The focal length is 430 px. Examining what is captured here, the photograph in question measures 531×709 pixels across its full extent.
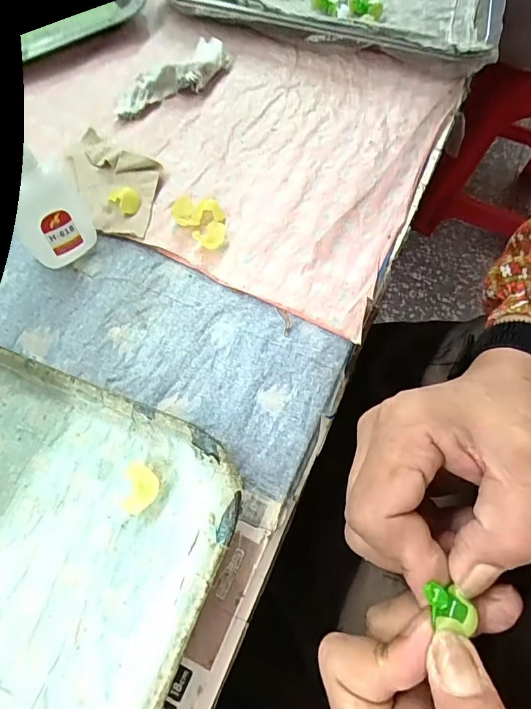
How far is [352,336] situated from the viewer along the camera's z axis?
0.904 feet

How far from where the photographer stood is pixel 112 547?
21.6 cm

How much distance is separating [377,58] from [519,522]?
38.3cm

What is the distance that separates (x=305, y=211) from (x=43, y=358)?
0.674 ft

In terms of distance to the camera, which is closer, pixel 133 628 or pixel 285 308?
pixel 133 628

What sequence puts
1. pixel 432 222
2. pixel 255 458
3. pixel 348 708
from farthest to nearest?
pixel 432 222
pixel 255 458
pixel 348 708

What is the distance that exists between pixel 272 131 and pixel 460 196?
2.642ft

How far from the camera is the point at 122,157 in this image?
31.7 cm

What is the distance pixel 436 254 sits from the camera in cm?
112.9

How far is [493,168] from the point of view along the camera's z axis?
1183 millimetres

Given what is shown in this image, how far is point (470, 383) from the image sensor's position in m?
0.200

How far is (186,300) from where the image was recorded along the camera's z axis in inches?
11.10

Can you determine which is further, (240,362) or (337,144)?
(337,144)

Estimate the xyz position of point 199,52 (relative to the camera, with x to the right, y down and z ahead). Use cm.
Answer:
(-5.9, -26.9, 38.2)

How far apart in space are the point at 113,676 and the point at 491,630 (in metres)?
0.166

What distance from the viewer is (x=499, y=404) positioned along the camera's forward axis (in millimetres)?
187

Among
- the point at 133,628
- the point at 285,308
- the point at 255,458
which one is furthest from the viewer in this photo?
the point at 285,308

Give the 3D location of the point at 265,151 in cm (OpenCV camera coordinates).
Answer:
(0.0, -16.1, 34.0)

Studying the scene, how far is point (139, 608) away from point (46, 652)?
4.5 cm

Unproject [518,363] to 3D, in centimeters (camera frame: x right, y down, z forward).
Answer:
(12.6, 0.4, 21.3)

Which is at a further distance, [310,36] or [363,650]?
[310,36]

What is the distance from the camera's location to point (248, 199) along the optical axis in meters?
0.322

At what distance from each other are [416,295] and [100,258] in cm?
95.6
